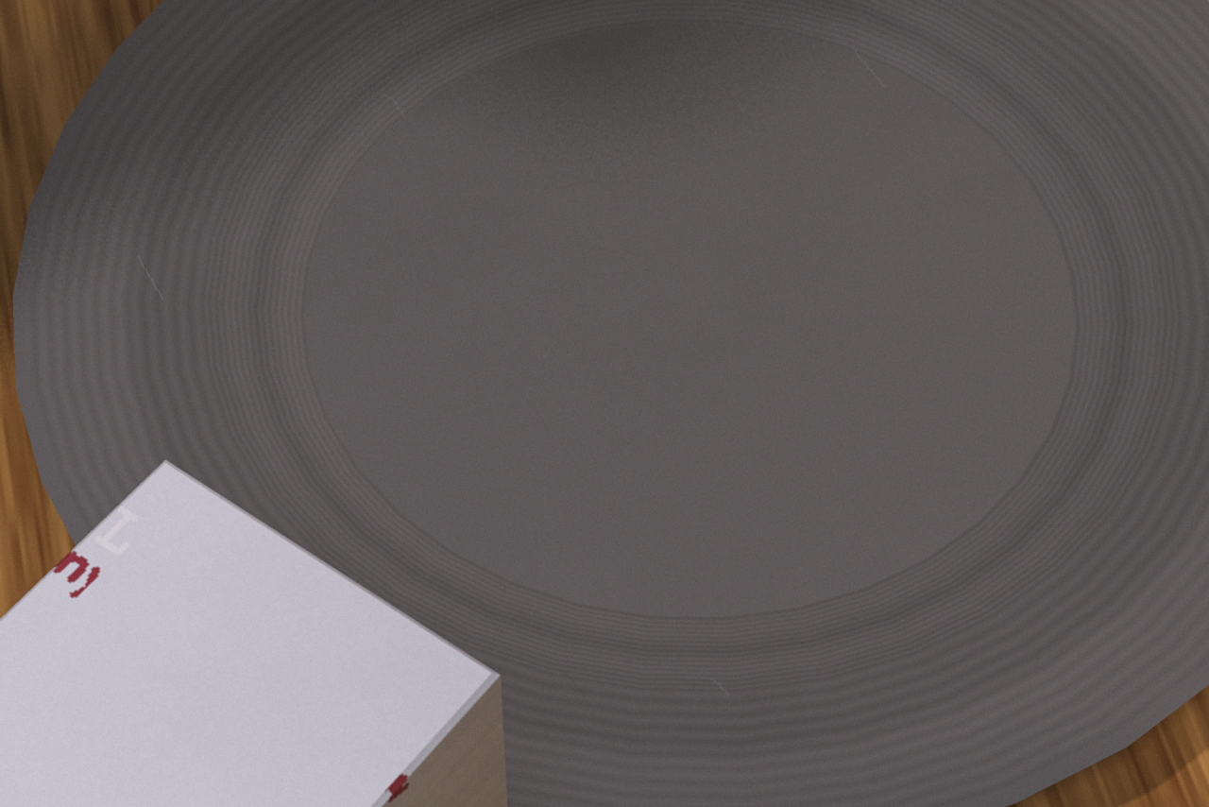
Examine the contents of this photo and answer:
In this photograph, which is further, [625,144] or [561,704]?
[625,144]

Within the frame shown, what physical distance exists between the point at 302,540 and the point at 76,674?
0.513 feet

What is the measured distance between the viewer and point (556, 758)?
1.652 feet

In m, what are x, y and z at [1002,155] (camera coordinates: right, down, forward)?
(0.082, -0.051, 0.600)

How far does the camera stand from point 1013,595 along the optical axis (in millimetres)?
527

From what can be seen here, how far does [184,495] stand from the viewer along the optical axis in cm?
39.6

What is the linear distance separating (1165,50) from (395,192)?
16.2 cm

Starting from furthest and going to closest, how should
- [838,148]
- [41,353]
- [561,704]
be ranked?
[838,148]
[41,353]
[561,704]

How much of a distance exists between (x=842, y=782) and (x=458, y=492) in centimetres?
9.6

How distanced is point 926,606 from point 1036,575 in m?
0.021

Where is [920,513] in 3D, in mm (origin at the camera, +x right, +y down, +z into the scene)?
(59, 21, 545)

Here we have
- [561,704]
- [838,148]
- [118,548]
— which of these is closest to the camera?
[118,548]

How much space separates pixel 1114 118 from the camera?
59.8 cm

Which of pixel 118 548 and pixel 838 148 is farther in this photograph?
pixel 838 148

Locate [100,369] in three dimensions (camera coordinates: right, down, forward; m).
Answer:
(-0.096, -0.007, 0.555)

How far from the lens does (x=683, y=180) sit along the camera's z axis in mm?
596

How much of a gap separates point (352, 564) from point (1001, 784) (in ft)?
0.406

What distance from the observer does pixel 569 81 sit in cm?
61.3

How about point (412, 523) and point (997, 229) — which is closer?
point (412, 523)

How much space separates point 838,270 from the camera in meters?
0.581

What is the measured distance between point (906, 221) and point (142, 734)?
259 millimetres

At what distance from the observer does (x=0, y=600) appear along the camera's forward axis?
538mm

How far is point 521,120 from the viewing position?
0.606 metres
